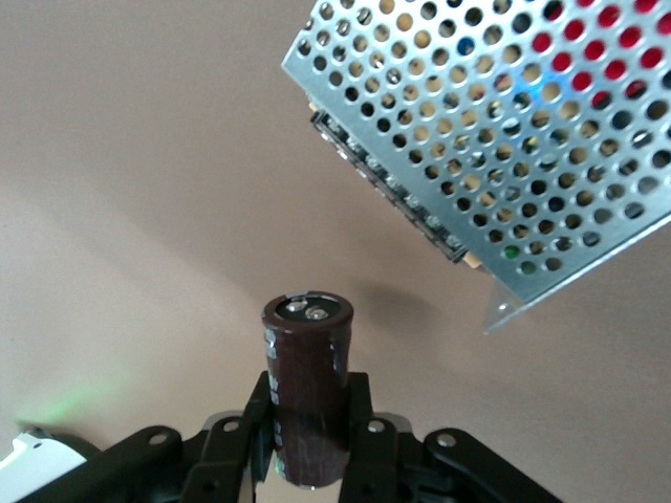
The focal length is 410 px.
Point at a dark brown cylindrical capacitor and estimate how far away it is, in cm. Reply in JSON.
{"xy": [308, 324], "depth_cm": 12.2}
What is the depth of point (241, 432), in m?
0.115
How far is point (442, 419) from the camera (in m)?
0.192
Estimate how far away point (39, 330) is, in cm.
33.1
